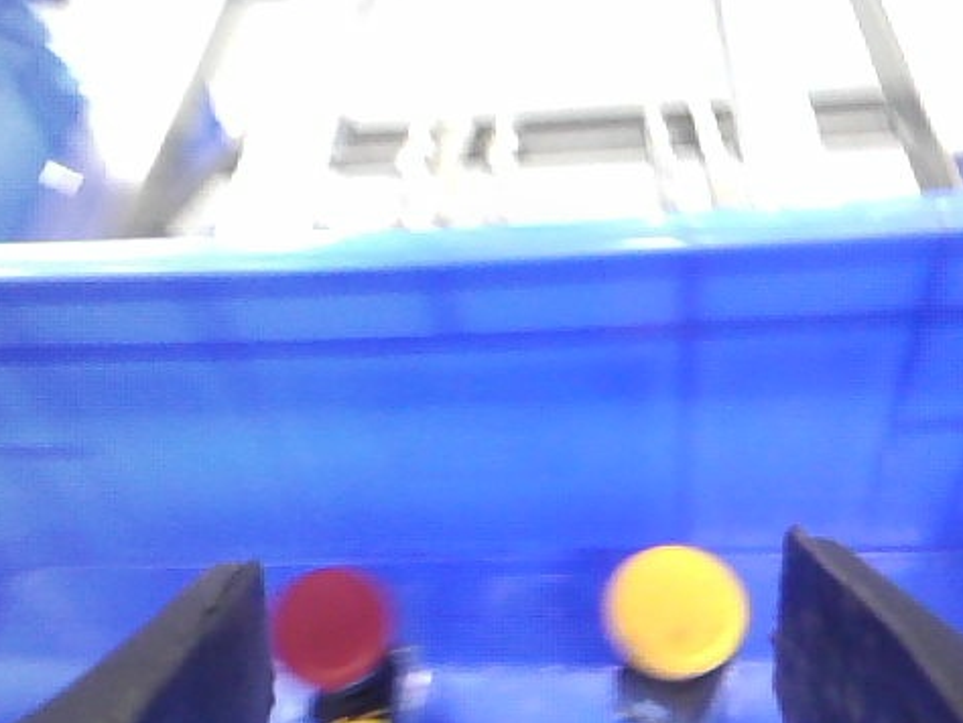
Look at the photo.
If the robot was trying to centre the yellow button at x=677, y=608, did its aim overshoot to the right?
A) yes
B) no
B
Which gripper side, right or left, should face away from the yellow button at x=677, y=608 for a sideways push, as the camera sees it?
A) right
B) left
B
